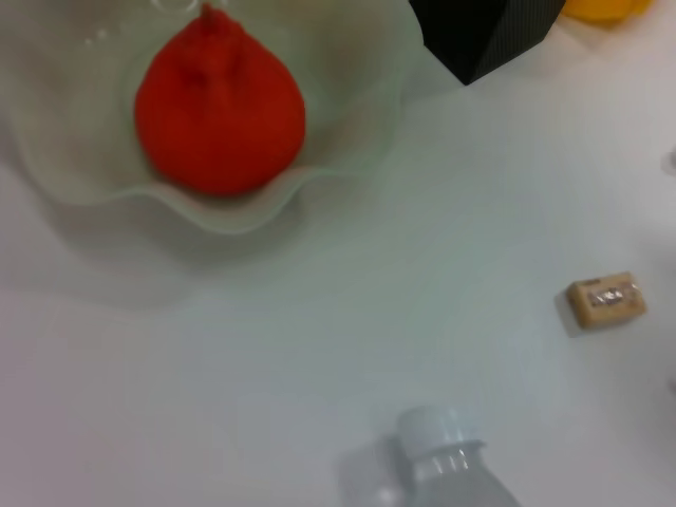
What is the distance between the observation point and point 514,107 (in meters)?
0.386

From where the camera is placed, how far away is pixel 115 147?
0.331 m

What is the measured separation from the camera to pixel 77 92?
337mm

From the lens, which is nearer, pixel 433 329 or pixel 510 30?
pixel 433 329

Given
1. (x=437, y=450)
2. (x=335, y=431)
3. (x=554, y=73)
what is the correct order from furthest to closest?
(x=554, y=73)
(x=335, y=431)
(x=437, y=450)

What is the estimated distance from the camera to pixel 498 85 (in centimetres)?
39.2

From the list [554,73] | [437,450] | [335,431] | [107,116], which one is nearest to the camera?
[437,450]

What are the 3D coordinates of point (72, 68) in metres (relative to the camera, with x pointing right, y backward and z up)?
(-0.135, -0.340, 0.098)

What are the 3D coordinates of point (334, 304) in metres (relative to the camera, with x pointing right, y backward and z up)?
(0.002, -0.315, -0.024)

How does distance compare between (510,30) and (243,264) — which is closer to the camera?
(243,264)

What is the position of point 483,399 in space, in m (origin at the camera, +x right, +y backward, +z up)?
(0.072, -0.304, -0.068)

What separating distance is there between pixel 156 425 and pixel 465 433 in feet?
0.431

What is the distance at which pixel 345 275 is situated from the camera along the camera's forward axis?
0.323 meters

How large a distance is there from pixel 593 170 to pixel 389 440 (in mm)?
199

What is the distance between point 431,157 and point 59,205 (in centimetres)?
19.7

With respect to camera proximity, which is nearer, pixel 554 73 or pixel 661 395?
pixel 661 395

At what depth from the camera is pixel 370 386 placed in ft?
0.985

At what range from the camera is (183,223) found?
1.065 ft

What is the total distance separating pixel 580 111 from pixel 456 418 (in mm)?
227

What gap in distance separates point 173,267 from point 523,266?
179mm

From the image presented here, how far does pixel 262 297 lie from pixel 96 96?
0.141 meters

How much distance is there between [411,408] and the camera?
0.298 meters

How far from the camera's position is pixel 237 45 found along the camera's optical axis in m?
0.293
